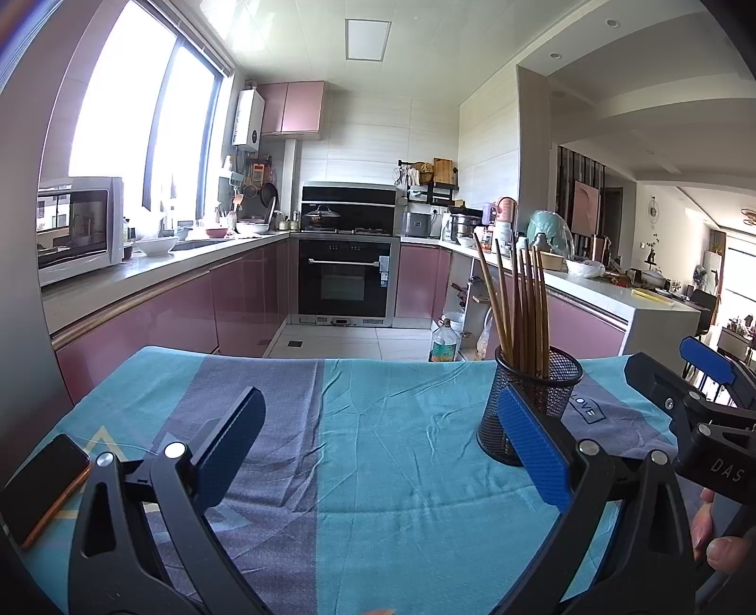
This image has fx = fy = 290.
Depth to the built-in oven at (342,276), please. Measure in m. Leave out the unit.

2.349

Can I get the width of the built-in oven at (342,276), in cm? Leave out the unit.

86.8

